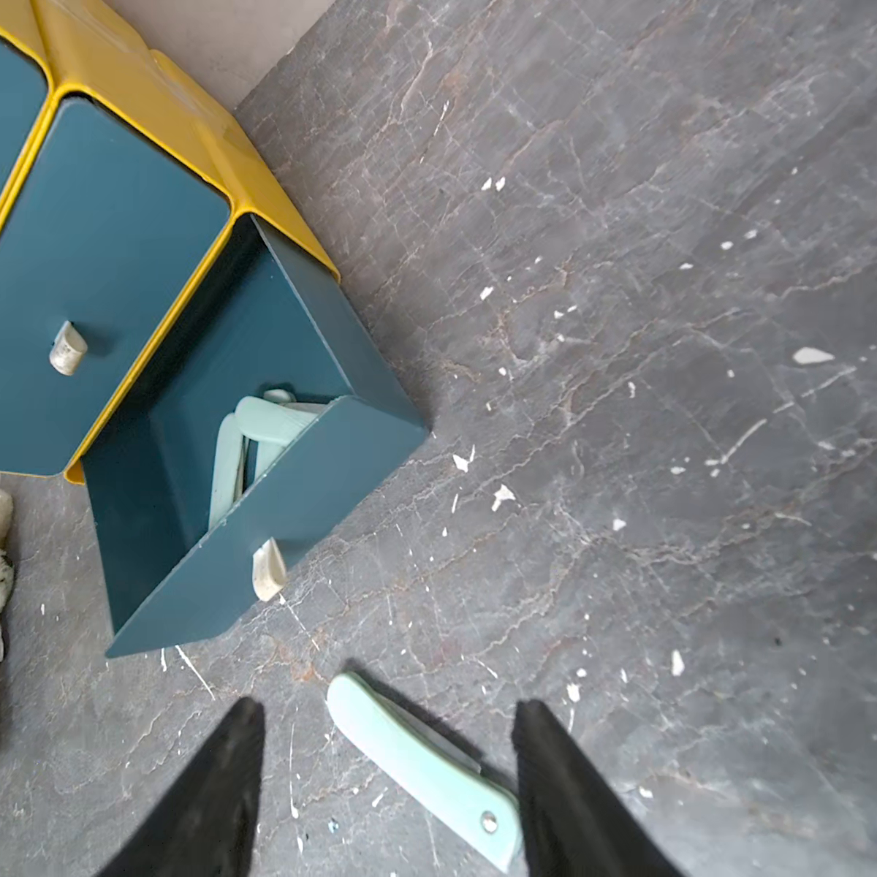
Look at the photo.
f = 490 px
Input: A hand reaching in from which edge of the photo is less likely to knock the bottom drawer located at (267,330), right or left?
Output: right
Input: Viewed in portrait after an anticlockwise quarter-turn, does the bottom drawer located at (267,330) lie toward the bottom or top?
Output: bottom
